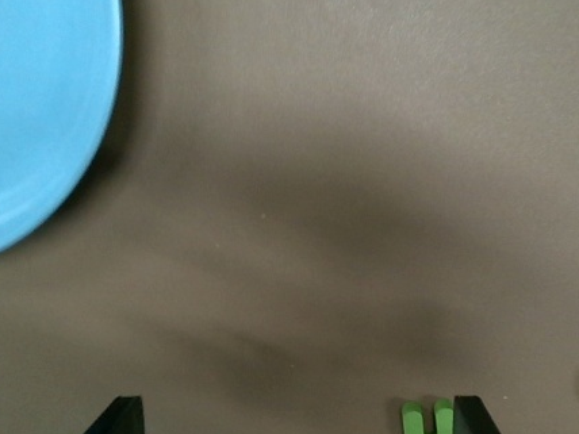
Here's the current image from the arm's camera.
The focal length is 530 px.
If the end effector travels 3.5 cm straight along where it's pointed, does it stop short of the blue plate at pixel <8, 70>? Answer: Yes
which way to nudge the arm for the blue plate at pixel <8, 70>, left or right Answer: Left
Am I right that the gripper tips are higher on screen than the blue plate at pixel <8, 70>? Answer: No
